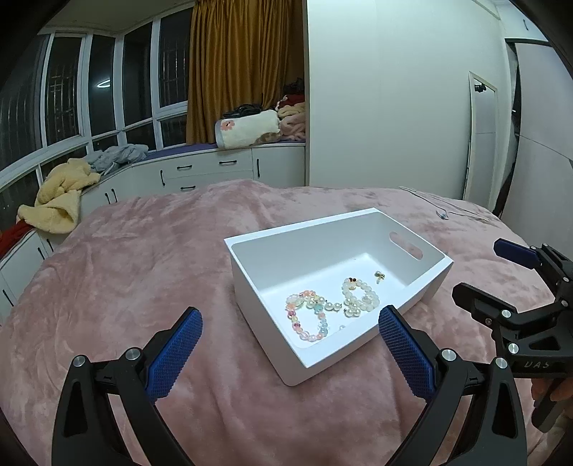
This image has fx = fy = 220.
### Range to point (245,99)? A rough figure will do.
That's 163 centimeters.

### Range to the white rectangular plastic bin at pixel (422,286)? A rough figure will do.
That's 22 centimeters.

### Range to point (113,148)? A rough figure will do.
That's 132 centimeters.

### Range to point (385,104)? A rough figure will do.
That's 96 centimeters.

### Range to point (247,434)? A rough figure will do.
That's 16 centimeters.

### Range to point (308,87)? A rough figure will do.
That's 94 centimeters.

